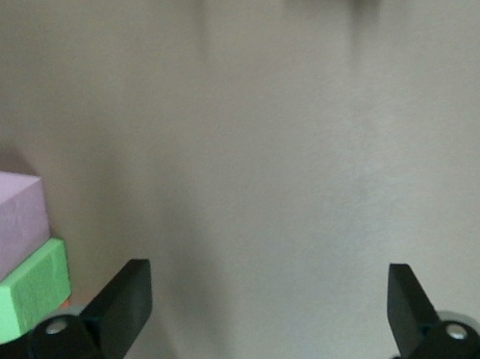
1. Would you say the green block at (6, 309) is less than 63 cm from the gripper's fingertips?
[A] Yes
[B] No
A
